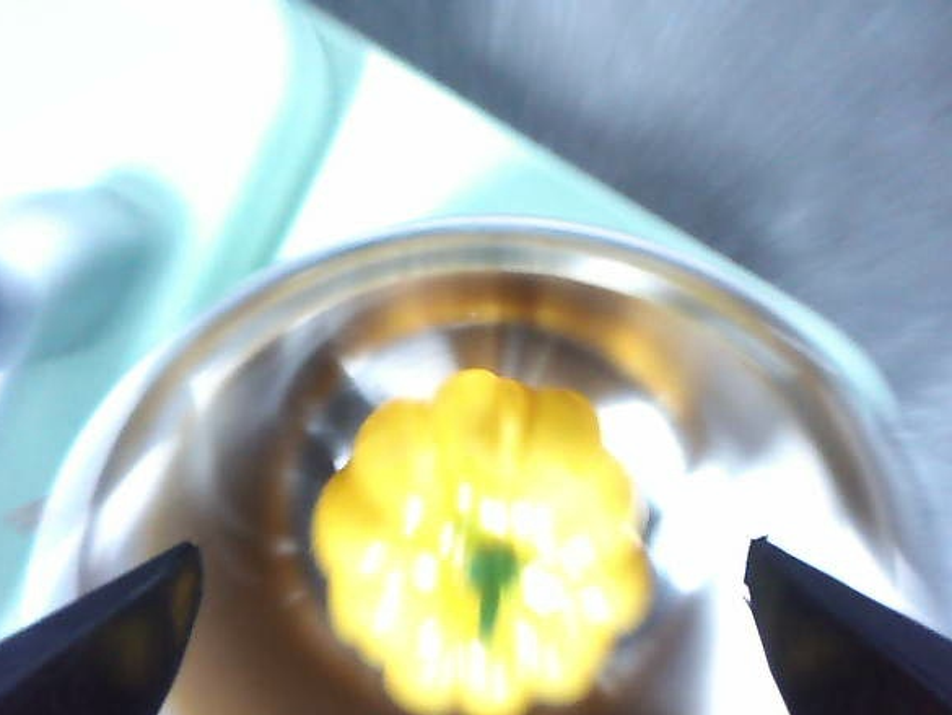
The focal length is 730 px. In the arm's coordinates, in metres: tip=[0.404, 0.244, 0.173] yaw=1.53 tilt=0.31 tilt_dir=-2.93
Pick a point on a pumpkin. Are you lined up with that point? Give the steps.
Pumpkin: at (484, 562)
Where the gripper would land: (487, 519)
Error right in the image ~ -0.001 m
Error up in the image ~ -0.009 m
Image right, in the arm's axes = (cos(yaw), sin(yaw)) = (cos(1.53), sin(1.53)) = (0.041, 0.999)
Image up, in the arm's axes = (-sin(yaw), cos(yaw)) = (-0.999, 0.041)
Move = error right * image right + error up * image up = -0.001 * (0.041, 0.999) + (-0.009) * (-0.999, 0.041) = (0.009, -0.001) m
Goal = tip + move = (0.404, 0.244) + (0.009, -0.001) = (0.413, 0.243) m
Distance to move = sqrt(0.009**2 + (-0.001)**2) = 0.009 m
Lined up (within 0.02 m)? 0.009 < 0.02, so yes
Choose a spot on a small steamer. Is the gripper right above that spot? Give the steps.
Small steamer: at (230, 422)
Where the gripper would land: (487, 519)
Error right in the image ~ -0.064 m
Error up in the image ~ 0.017 m
Image right, in the arm's axes = (cos(yaw), sin(yaw)) = (cos(1.53), sin(1.53)) = (0.041, 0.999)
Image up, in the arm's axes = (-sin(yaw), cos(yaw)) = (-0.999, 0.041)
Move = error right * image right + error up * image up = -0.064 * (0.041, 0.999) + 0.017 * (-0.999, 0.041) = (-0.020, -0.063) m
Goal = tip + move = (0.404, 0.244) + (-0.020, -0.063) = (0.384, 0.181) m
Distance to move = sqrt((-0.020)**2 + (-0.063)**2) = 0.066 m
Lined up (within 0.02 m)? 0.066 >= 0.02, so no
